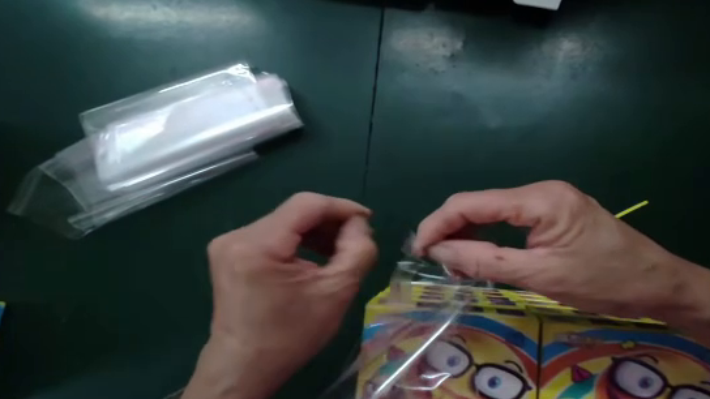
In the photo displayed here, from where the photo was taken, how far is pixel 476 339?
0.234 metres

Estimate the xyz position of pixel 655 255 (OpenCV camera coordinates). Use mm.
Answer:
(123, 31, 159)

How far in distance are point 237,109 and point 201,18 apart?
0.199 m

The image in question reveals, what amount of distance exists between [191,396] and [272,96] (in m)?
0.357

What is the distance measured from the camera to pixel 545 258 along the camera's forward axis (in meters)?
0.167

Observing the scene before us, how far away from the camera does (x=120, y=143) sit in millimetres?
479

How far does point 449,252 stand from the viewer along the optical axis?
0.626ft

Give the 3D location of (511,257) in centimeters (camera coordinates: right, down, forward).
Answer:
(6.8, 3.3, 17.3)

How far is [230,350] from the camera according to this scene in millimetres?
191

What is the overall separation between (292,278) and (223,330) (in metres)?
0.047

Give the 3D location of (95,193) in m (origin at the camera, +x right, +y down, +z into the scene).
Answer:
(-0.291, -0.010, 0.494)

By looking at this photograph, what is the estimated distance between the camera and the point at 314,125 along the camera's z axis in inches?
18.06

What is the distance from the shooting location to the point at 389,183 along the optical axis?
0.429 meters

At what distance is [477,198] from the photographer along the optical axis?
18.0 centimetres

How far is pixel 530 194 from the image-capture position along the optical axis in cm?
17.0

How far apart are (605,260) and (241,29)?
20.65 inches
